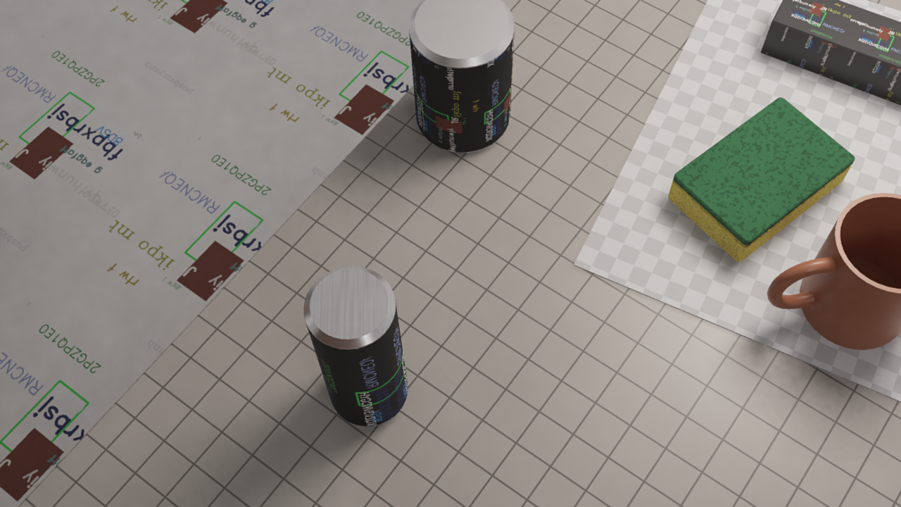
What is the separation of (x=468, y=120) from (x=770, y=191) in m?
0.223

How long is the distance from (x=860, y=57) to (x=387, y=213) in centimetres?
38.2

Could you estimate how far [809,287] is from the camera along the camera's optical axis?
0.718m

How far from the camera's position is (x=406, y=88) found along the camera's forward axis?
6.059 feet

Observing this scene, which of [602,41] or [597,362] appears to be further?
[602,41]

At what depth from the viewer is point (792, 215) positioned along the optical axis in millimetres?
756

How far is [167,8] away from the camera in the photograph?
1.950 m

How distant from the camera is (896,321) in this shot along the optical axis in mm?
683

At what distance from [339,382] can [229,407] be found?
114 millimetres

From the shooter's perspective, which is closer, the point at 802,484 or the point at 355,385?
the point at 355,385

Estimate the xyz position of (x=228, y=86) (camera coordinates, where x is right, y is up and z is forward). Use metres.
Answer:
(-0.395, 0.296, 1.856)

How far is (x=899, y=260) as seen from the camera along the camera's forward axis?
72.5cm

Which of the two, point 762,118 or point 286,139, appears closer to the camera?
point 762,118

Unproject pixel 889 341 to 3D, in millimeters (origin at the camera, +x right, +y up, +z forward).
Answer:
(303, -61, 720)

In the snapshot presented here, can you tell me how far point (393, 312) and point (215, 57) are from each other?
1.407m

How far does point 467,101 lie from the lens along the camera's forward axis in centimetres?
74.9

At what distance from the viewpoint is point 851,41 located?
0.804 meters
